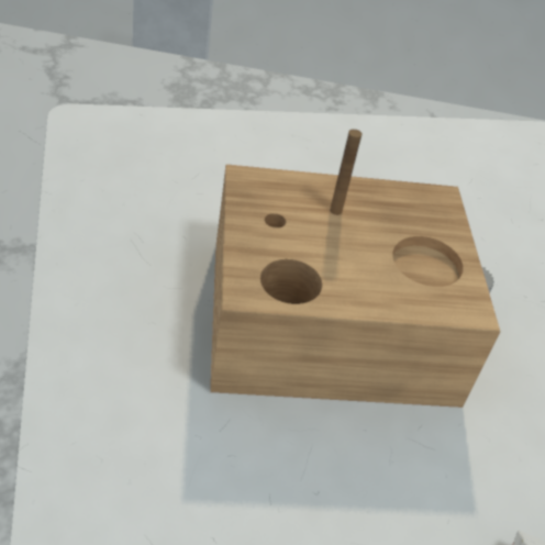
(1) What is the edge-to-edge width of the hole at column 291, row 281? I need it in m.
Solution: 0.03
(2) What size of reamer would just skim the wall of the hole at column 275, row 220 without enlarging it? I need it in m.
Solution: 0.01
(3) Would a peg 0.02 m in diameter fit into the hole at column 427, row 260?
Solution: Yep
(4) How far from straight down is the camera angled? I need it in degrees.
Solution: 46
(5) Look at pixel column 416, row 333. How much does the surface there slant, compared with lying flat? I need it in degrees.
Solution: 90
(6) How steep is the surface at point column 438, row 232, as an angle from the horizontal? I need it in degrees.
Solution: 0
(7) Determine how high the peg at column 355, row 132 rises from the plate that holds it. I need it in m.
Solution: 0.05
